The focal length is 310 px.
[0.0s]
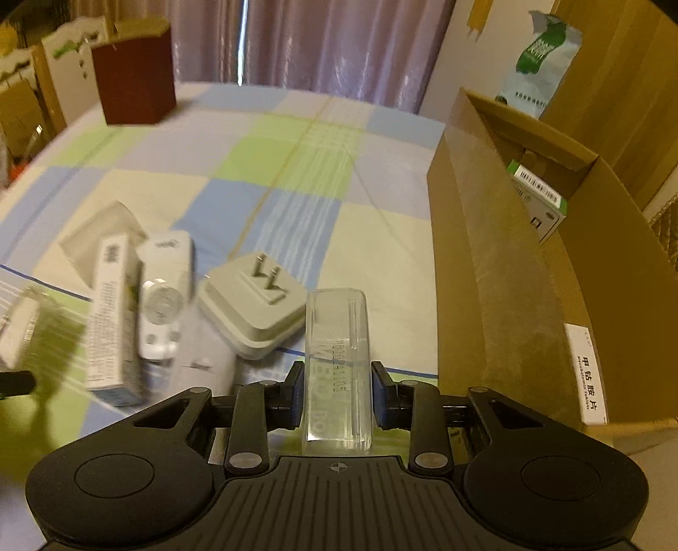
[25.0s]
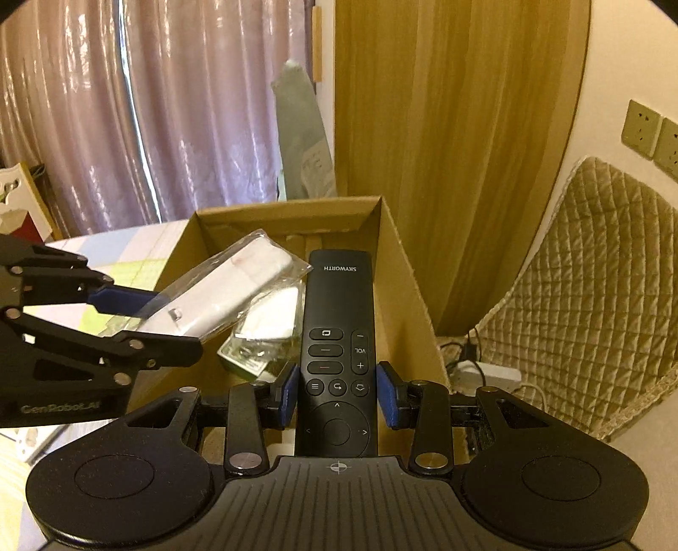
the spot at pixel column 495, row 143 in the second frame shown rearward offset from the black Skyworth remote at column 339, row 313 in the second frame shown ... 34.3 centimetres
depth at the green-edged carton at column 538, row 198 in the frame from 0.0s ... 18.4 centimetres
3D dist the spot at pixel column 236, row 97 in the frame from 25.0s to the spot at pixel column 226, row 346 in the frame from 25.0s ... 119.5 centimetres
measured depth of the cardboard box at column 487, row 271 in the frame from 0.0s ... 17.4 centimetres
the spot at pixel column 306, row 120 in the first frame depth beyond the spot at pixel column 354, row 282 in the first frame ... 14.5 centimetres
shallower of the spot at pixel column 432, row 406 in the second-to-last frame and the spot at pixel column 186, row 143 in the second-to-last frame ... The spot at pixel column 432, row 406 in the second-to-last frame
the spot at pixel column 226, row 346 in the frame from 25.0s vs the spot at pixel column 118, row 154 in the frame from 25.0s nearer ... The spot at pixel column 226, row 346 in the frame from 25.0s
